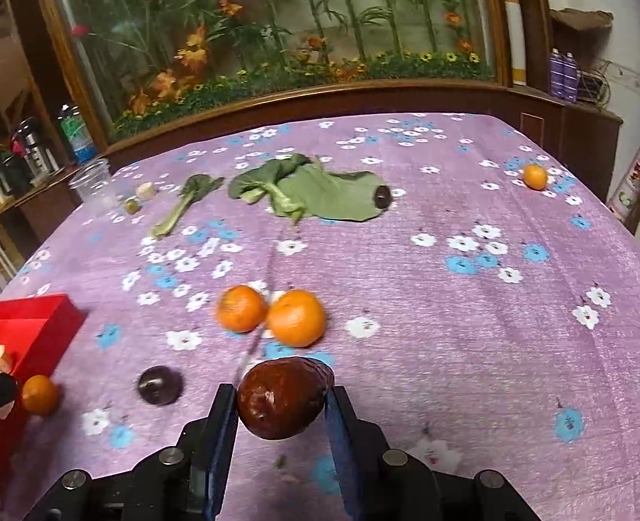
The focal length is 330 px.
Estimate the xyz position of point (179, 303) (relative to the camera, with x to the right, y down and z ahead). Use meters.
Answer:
(-0.116, 0.034, 0.253)

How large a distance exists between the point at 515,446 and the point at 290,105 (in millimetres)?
1282

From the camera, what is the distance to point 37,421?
0.165 metres

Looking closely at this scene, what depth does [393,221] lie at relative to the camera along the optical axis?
0.994 feet

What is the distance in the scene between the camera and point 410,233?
28.5 cm

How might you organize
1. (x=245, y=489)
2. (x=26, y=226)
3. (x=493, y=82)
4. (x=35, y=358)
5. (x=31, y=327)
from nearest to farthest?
(x=245, y=489), (x=35, y=358), (x=31, y=327), (x=493, y=82), (x=26, y=226)

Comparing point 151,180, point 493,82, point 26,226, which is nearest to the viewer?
point 151,180

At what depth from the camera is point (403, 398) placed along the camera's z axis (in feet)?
0.542

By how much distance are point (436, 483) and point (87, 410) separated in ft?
0.764

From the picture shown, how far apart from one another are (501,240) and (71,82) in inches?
66.35

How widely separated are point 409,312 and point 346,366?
0.059 metres

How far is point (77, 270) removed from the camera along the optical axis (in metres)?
0.338

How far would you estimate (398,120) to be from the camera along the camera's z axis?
0.565 m

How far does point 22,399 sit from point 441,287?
1.100 ft

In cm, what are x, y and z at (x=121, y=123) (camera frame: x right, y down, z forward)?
(-89.8, -68.6, 125.0)

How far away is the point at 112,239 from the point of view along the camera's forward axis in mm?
383

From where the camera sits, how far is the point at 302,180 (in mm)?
349

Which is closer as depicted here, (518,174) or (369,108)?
(518,174)

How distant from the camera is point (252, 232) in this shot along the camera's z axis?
0.318m

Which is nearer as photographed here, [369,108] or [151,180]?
[151,180]

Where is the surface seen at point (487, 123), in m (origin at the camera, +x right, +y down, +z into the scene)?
(0.316, -0.263, 0.522)

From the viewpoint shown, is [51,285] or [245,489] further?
[51,285]

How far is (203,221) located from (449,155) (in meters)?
0.340
